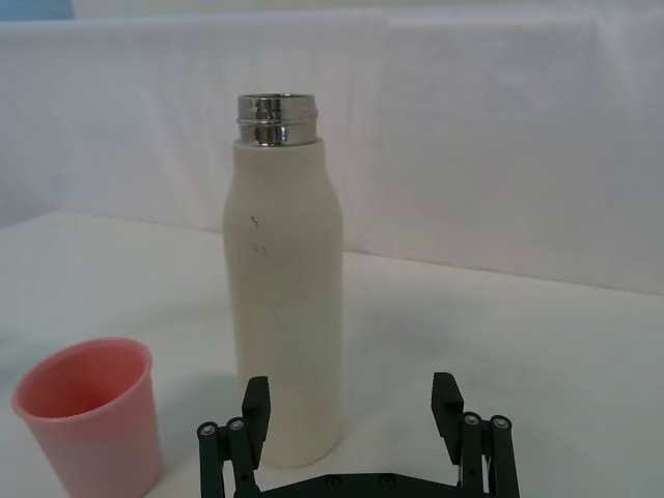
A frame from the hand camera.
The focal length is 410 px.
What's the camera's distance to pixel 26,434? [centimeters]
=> ~29.4 centimeters
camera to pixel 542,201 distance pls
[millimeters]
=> ~468 millimeters
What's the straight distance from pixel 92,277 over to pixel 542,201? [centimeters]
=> ~56.2 centimeters
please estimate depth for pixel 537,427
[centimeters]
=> ~30.0 centimeters
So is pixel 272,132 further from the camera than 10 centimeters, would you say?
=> Yep
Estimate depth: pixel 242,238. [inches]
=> ~8.2 inches
